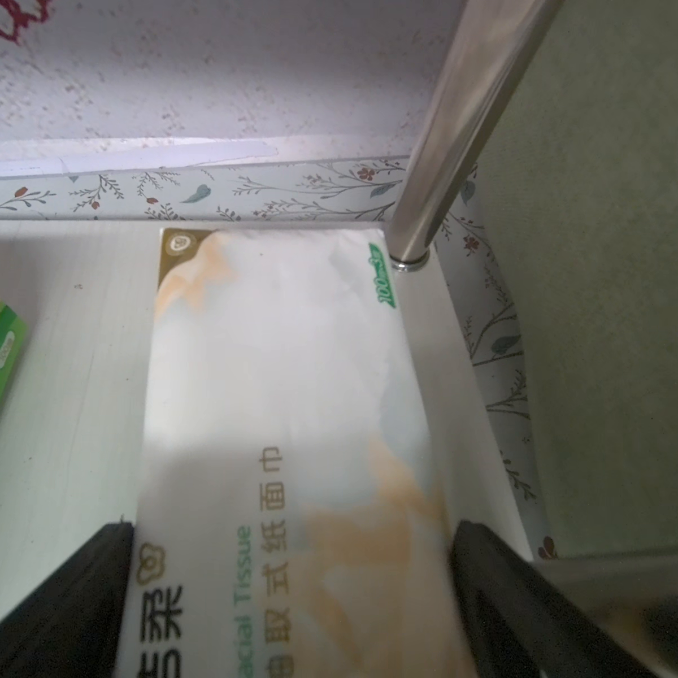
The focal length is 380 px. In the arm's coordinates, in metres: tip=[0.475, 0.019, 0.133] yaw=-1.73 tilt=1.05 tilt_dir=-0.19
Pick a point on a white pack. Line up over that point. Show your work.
White pack: at (283, 364)
Spot straight below the gripper: (295, 548)
Offset right in the picture ≈ -0.005 m
Offset up in the picture ≈ 0.045 m
Picture right, in the arm's axes = (cos(yaw), sin(yaw)) = (cos(-1.73), sin(-1.73)) = (-0.159, -0.987)
Picture up, in the arm's axes = (-sin(yaw), cos(yaw)) = (0.987, -0.159)
Move = offset right · picture right + offset up · picture up = -0.005 · (-0.159, -0.987) + 0.045 · (0.987, -0.159) = (0.045, -0.002) m
New position = tip + move = (0.475, 0.019) + (0.045, -0.002) = (0.520, 0.017) m
Distance to move = √(0.045² + (-0.002)²) = 0.045 m
Already lined up (within 0.02 m)? 0.045 ≥ 0.02, so no
